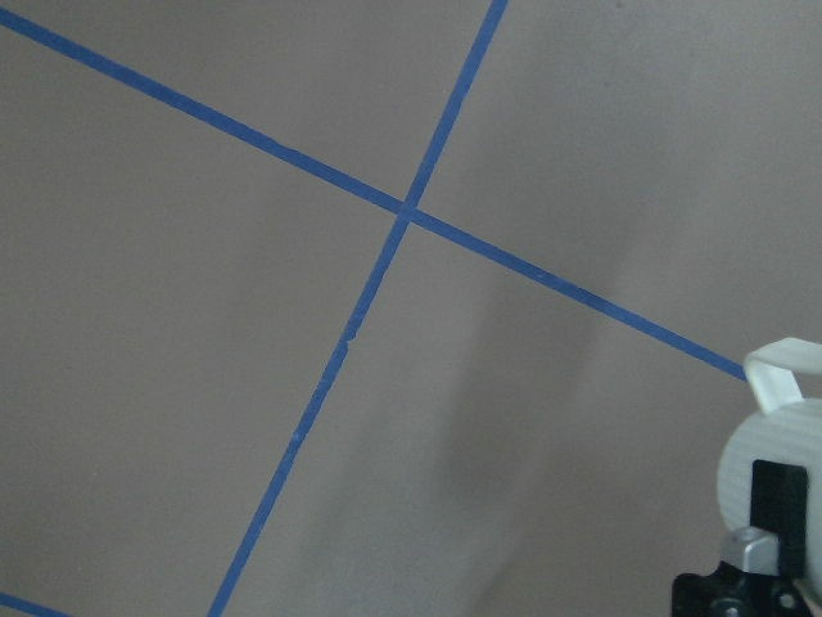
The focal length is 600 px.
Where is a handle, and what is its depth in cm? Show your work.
Pixel: (772, 365)
Endpoints: (776, 342), (799, 400)
Apparent size = sqrt((799 - 776)^2 + (400 - 342)^2) = 62 px
Actual size ≈ 2.8 cm
Distance from the camera = focal length * actual size / apparent size = 600 * 2.8 / 62 = 27.1 cm
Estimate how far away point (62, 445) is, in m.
0.432
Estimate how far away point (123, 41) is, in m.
0.383
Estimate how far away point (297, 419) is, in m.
0.443
